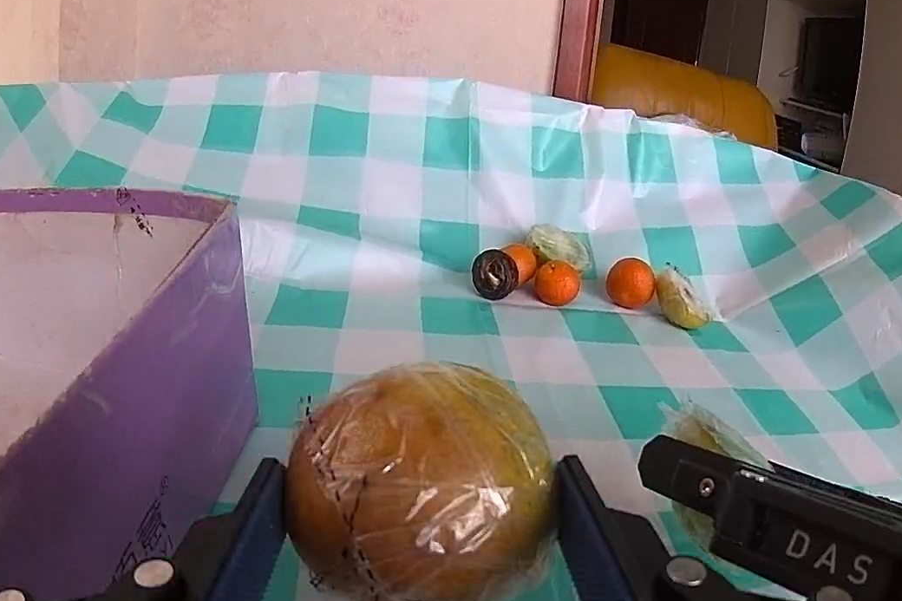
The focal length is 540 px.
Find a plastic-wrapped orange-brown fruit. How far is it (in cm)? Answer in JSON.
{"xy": [417, 483], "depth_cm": 9.8}
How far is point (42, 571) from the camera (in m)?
0.094
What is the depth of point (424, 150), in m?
0.515
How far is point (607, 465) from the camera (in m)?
0.275
